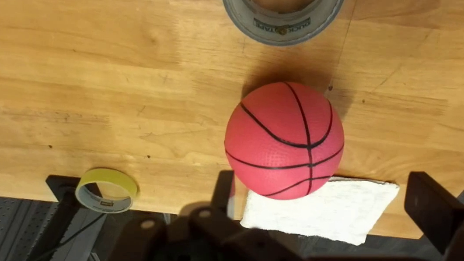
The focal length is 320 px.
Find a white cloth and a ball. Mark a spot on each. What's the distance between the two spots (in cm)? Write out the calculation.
White cloth: pixel (336, 214), depth ≈ 50.9 cm
Ball: pixel (284, 135), depth ≈ 27.2 cm
Offset across the image ≈ 15.9 cm
Depth offset = 50.9 - 27.2 = 23.7 cm
Distance = √(offset across the image² + depth offset²) = √(15.9² + 23.7²) = 28.5 cm
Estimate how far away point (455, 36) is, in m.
0.300
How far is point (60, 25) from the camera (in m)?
0.319
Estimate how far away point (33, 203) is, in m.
1.076
